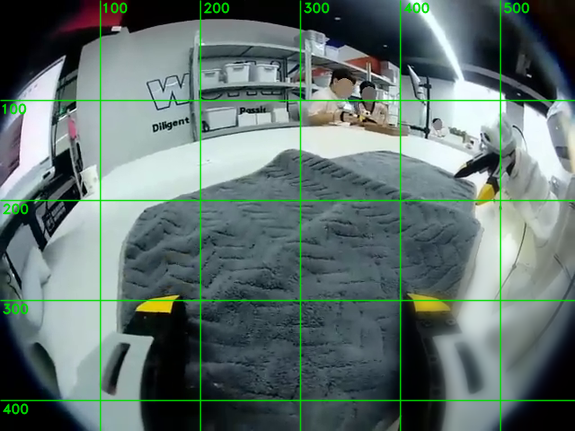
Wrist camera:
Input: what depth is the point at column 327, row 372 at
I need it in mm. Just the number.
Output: 72
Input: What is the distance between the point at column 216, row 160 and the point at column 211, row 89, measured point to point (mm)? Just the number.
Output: 1960
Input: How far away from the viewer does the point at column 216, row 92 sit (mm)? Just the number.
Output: 2142
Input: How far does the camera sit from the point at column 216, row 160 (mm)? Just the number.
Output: 462
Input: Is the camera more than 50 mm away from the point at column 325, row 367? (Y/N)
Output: Y.
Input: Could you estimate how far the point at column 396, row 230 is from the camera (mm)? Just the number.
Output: 165
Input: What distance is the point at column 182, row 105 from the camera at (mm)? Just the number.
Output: 1947
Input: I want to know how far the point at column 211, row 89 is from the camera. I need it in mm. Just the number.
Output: 1720
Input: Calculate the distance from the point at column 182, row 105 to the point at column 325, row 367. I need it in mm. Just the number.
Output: 2847
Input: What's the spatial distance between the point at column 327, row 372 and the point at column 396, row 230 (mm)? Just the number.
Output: 142
